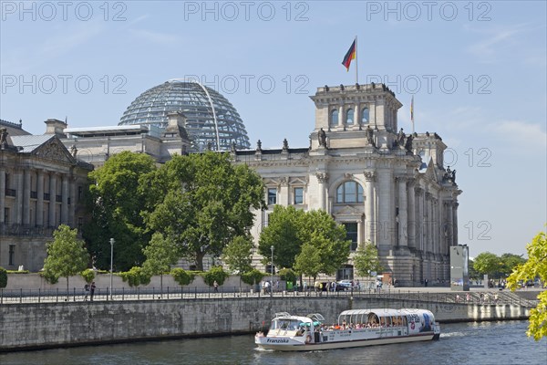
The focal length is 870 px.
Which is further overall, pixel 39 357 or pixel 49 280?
pixel 49 280

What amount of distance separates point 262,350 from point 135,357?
39.5 ft

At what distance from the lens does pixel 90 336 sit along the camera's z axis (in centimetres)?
6769

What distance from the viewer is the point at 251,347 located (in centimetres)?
7088

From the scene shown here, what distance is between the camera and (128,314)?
70750mm

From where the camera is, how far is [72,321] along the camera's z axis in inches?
2621

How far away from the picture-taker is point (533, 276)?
23.0m

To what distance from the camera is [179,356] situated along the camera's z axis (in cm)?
6247

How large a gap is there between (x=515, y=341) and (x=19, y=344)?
42048 mm

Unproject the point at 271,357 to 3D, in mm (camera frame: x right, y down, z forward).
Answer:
(-171, 13130, 65250)

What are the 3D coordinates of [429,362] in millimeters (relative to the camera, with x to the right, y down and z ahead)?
(11308, 13023, 62750)

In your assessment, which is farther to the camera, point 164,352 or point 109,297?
point 109,297

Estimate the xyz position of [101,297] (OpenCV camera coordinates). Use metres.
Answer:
(-15.03, 10.01, 75.88)

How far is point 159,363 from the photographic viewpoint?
190 ft

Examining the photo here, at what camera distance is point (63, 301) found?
6712cm

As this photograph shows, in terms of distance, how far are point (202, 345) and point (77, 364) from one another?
15.6m

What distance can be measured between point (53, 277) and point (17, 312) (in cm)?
1701

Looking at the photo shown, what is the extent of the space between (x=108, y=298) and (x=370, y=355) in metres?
22.6

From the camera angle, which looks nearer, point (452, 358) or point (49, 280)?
point (452, 358)

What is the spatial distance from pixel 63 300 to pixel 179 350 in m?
10.5

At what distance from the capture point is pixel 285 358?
216 feet
